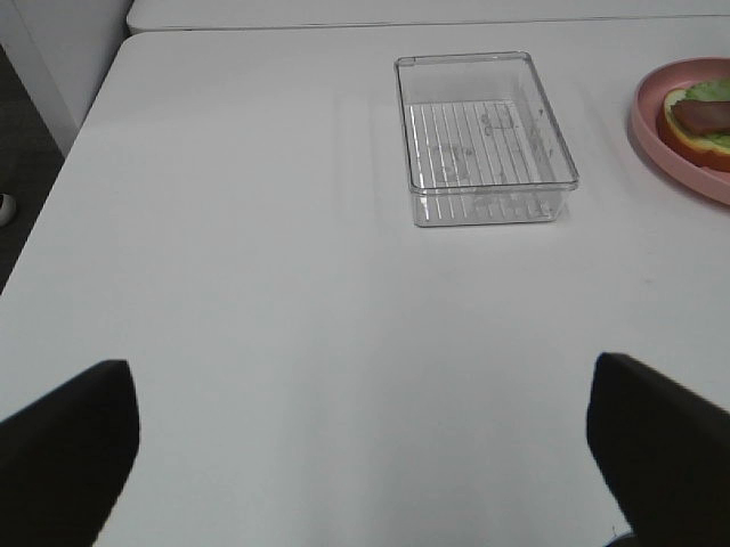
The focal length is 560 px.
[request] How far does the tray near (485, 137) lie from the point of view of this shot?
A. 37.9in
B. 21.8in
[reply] B
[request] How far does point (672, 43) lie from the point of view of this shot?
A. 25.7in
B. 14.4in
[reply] A
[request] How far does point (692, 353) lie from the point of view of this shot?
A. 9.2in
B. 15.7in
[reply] B
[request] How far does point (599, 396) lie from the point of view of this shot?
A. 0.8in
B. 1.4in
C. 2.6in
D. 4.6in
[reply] D
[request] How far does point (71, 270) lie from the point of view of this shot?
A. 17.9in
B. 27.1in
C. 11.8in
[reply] A
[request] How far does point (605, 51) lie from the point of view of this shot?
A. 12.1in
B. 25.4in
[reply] B
